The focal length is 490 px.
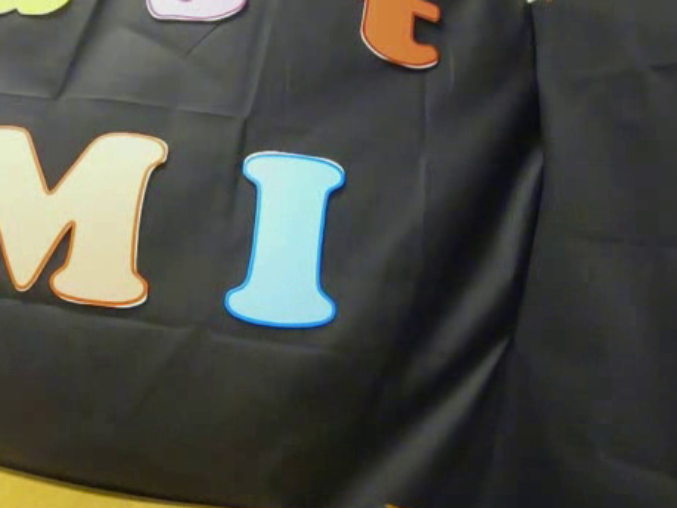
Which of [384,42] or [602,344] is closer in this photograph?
[602,344]

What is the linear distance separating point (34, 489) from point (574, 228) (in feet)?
3.521

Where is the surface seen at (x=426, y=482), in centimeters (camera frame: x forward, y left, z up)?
(79.3, -18.6, -48.0)

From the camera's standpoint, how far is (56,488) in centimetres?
56.4

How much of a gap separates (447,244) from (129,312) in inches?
21.77

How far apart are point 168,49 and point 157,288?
49.5cm

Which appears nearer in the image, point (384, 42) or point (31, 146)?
point (31, 146)

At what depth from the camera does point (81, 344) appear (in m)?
0.628

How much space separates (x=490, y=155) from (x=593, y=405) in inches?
21.63

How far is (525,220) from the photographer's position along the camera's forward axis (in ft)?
2.973

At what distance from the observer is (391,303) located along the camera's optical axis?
0.778 m

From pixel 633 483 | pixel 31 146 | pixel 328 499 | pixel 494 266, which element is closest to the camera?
pixel 633 483

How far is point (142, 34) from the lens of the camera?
73.5cm

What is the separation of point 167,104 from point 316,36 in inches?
13.11

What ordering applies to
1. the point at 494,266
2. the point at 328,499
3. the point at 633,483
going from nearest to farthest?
the point at 633,483 < the point at 328,499 < the point at 494,266

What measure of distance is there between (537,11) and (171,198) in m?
1.055

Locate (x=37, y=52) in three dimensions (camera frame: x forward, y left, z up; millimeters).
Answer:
(661, 518, 443)

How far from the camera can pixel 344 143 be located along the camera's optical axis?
0.814 metres

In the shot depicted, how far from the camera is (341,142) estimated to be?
32.01 inches

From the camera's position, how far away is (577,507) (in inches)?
24.01

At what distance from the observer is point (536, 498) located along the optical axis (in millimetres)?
689

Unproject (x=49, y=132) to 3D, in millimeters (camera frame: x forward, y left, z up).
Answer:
(658, 466, 248)

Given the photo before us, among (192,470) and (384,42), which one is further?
(384,42)
